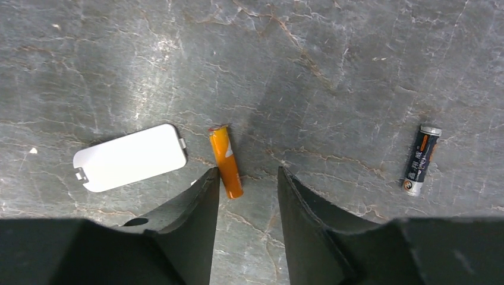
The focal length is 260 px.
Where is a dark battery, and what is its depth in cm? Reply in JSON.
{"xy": [429, 133], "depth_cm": 14.1}
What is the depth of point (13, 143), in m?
0.149
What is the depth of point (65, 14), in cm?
13.0
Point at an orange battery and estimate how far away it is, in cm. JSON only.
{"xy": [219, 136], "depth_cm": 14.0}
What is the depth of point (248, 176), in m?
0.156
